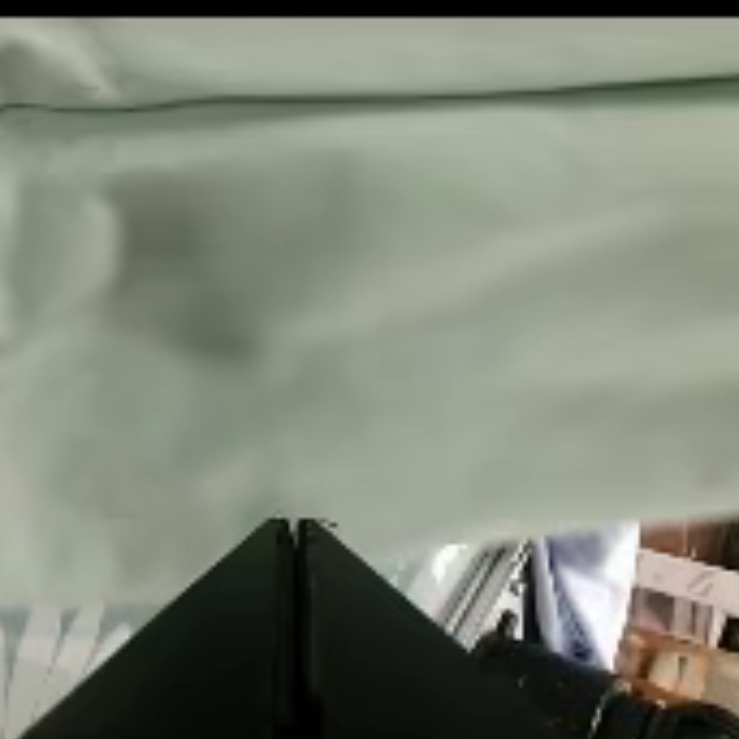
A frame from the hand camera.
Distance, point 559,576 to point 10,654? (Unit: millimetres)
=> 444 millimetres
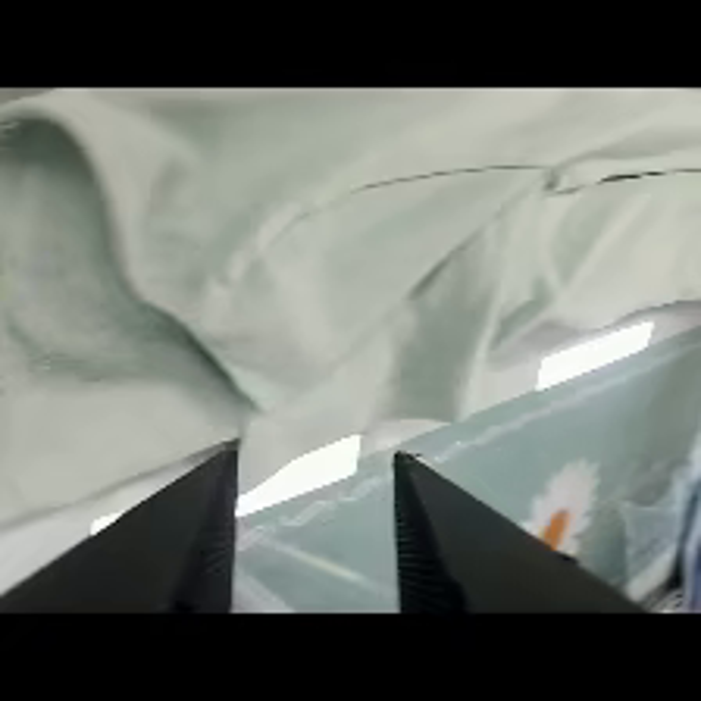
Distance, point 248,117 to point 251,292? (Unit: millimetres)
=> 60 millimetres
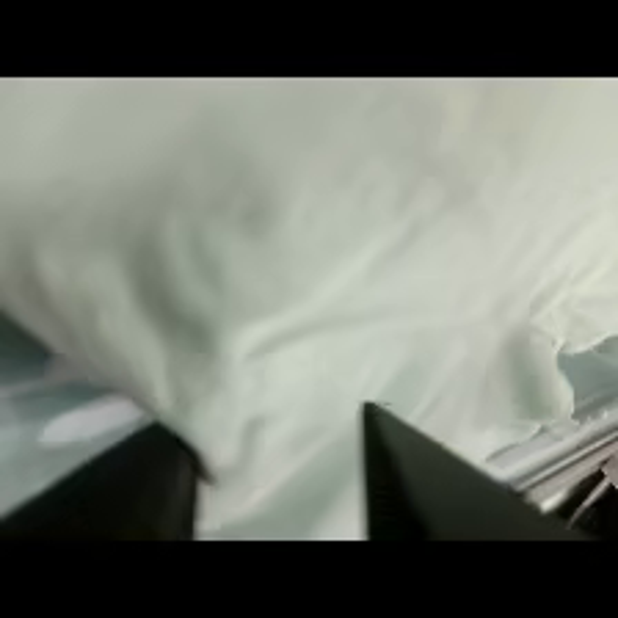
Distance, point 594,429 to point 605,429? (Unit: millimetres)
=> 20 millimetres
